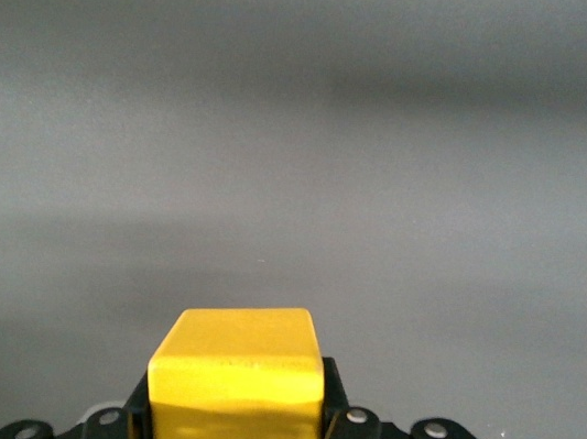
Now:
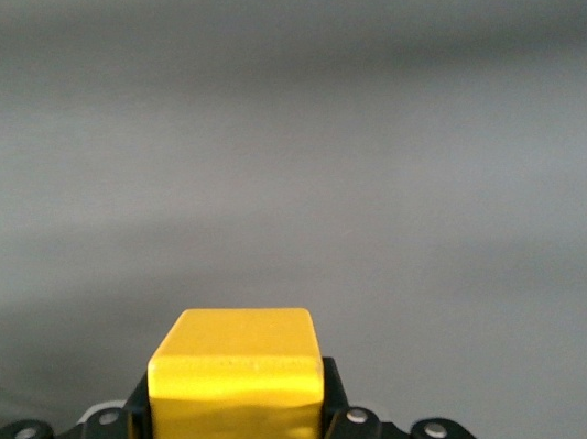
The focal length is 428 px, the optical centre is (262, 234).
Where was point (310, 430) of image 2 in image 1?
moved
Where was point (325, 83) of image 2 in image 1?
[254, 108]
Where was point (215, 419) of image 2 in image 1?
moved
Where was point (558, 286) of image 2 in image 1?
[461, 353]
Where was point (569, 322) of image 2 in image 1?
[468, 392]
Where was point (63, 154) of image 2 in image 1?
out of view
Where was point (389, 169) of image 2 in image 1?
[307, 208]
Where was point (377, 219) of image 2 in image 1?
[289, 256]
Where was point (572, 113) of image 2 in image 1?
[493, 182]
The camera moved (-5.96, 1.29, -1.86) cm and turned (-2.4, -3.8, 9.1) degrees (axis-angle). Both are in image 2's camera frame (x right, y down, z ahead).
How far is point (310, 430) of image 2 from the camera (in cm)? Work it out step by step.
Match in image 1: it moved, so can't triangulate
Depth by eye ≈ 11.7 cm
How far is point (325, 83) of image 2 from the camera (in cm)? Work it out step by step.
Match in image 1: (254, 108)
Lens distortion: small
With the camera's turn undone = (254, 108) rotated by (2.4, 3.8, -9.1) degrees = (261, 89)
Shift in x = 261 - 325 = -64 px
Pixels from centre = 261 - 262 = -1 px
Depth = (focal length · move right - pixels from centre · move ahead) / shift = (428 · (-5.96) - (-1) · (-1.86)) / (-64) = (-2550.88 - 1.86) / (-64) = -2552.74 / (-64) = 39.9 cm
